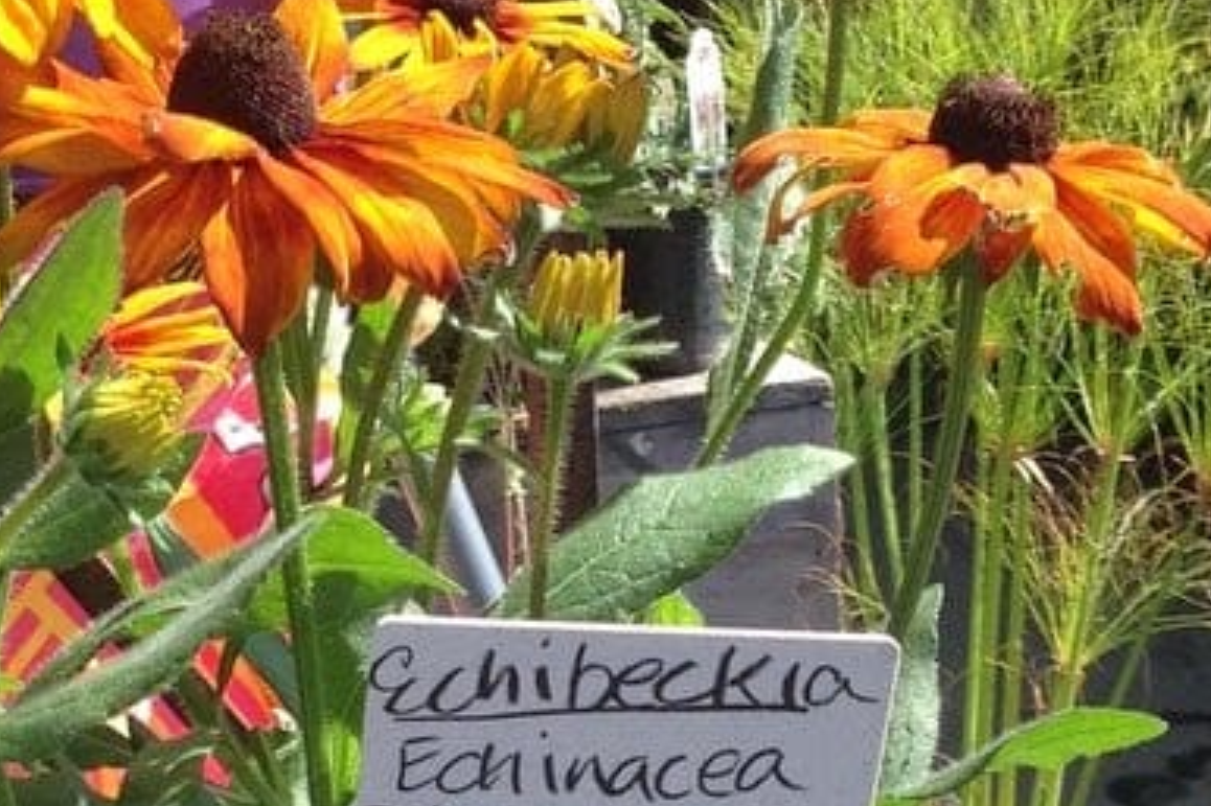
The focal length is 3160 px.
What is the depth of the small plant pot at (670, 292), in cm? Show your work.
Edge pixels: (672, 212), (698, 372)
Physical span ≈ 9.6 cm
Span in the image = √((698 − 672)² + (372 − 212)²) = 162 px
Distance = focal length × physical span ÷ span in the image = 3160 × 9.6 ÷ 162 = 187.3 cm
